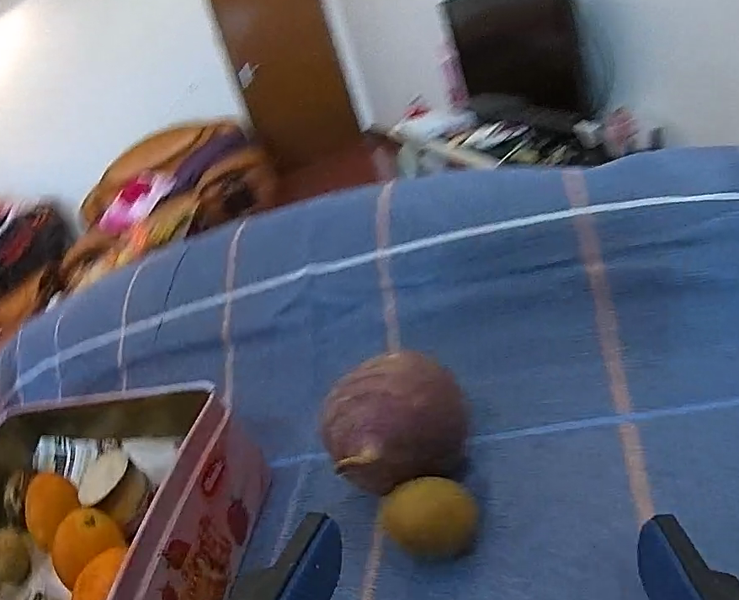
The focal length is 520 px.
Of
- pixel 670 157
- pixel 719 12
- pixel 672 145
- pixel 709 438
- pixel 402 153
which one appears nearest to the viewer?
pixel 709 438

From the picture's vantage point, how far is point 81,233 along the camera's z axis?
381.5 cm

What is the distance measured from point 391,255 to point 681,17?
1.197 meters

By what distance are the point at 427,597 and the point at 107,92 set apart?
4393 mm

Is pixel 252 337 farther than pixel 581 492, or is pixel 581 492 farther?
pixel 252 337

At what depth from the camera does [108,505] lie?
18.7 centimetres

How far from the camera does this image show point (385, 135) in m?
3.873

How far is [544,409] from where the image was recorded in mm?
181

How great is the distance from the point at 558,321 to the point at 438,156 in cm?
183.8

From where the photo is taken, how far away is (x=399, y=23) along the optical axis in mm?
2682

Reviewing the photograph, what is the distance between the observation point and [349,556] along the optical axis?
16.0 cm

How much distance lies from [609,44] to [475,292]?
4.529 feet

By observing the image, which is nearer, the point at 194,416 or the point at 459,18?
the point at 194,416

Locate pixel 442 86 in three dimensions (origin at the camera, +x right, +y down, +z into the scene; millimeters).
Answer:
(324, -1119, 2520)

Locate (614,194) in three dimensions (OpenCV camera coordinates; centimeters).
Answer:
(10.0, -4.7, 19.8)

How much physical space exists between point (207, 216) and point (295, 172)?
1.256 metres

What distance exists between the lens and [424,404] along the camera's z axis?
154 millimetres

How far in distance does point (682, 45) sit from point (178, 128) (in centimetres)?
346.8

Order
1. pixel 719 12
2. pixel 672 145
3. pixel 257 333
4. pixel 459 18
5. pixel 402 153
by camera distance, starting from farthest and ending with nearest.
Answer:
pixel 402 153, pixel 459 18, pixel 672 145, pixel 719 12, pixel 257 333

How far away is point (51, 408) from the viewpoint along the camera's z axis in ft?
0.813

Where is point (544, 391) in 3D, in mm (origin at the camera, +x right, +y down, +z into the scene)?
(66, 34, 187)

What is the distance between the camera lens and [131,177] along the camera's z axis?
3376 mm

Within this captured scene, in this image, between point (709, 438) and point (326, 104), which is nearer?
point (709, 438)
